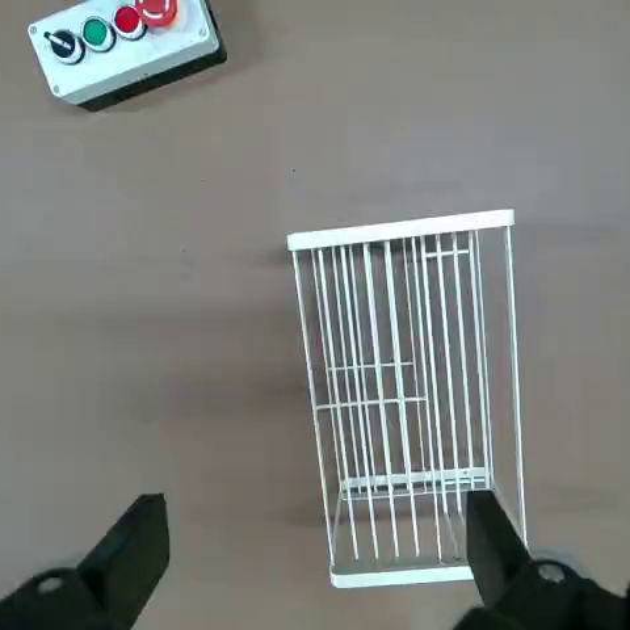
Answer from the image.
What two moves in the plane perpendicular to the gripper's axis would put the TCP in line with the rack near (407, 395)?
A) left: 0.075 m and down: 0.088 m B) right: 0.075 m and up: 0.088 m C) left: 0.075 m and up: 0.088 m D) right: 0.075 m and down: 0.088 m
D) right: 0.075 m and down: 0.088 m
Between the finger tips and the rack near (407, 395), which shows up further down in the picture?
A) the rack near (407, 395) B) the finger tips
B) the finger tips
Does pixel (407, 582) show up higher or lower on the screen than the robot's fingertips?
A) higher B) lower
B) lower
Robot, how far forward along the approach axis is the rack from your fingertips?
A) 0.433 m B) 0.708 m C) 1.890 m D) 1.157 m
A) 0.433 m
